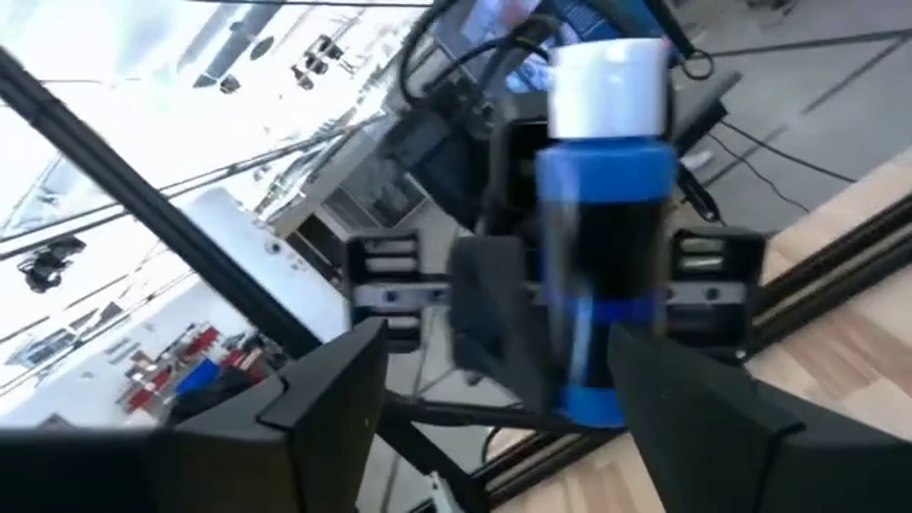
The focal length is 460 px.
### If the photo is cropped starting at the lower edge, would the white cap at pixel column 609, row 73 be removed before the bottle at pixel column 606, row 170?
No

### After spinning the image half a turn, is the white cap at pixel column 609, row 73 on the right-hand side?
No

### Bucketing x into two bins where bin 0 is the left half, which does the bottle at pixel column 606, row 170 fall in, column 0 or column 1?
Column 1

